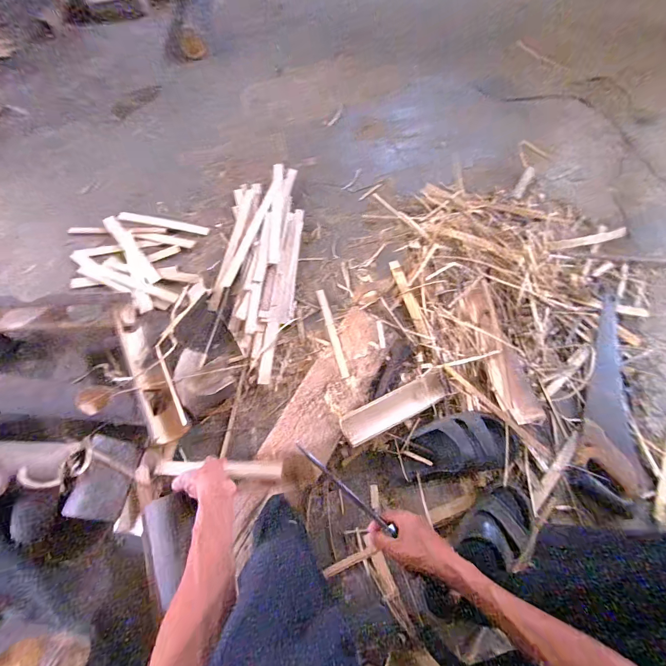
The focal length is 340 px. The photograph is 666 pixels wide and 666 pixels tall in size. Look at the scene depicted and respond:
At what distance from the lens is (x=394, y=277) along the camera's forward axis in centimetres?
81.8

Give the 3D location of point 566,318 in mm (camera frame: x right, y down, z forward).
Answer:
(536, -34, 774)

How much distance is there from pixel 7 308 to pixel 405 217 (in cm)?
88.9

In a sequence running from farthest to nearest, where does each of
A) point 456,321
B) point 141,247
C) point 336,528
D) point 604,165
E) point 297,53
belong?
point 297,53 > point 604,165 > point 141,247 > point 456,321 > point 336,528

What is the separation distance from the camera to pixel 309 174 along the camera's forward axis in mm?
970

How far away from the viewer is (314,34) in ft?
3.634

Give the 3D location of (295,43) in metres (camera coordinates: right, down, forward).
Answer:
(-0.123, -0.952, 1.108)

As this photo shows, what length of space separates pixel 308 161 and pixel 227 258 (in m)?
0.421

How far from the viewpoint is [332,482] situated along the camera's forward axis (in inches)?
25.11

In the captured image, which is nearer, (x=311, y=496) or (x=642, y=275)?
(x=311, y=496)

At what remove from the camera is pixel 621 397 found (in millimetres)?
721

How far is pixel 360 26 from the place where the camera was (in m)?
1.087

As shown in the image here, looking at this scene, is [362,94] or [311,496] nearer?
[311,496]

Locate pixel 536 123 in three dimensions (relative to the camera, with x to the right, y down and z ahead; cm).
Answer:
(68.5, -70.5, 113.4)

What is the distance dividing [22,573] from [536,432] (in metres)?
0.928

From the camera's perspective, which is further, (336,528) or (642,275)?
(642,275)

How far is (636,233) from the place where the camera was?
35.80 inches

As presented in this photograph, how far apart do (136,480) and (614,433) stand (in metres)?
0.923

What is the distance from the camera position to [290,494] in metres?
0.597

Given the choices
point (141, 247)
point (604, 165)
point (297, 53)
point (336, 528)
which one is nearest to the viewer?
point (336, 528)

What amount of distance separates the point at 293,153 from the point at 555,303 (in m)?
0.885

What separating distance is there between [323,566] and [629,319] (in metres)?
0.859

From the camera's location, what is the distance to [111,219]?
849 millimetres
